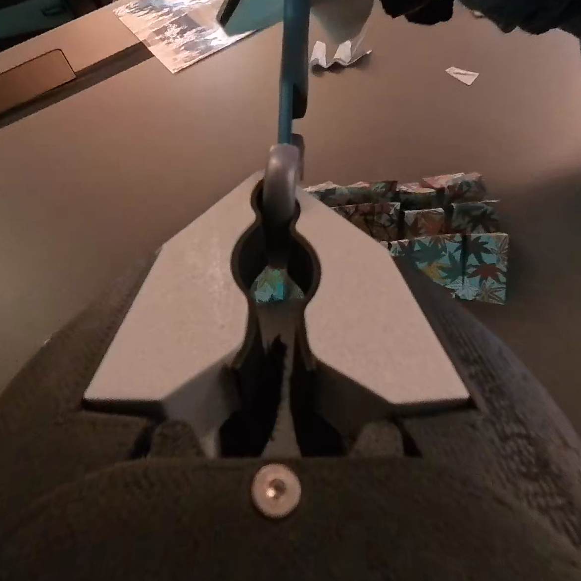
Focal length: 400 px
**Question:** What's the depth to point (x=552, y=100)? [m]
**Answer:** 0.310 m.

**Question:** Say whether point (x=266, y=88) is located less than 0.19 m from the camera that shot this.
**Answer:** No.

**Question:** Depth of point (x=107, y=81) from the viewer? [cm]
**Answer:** 41.9 cm.

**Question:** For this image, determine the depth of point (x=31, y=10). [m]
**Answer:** 0.989 m.

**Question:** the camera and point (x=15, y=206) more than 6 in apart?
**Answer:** Yes.

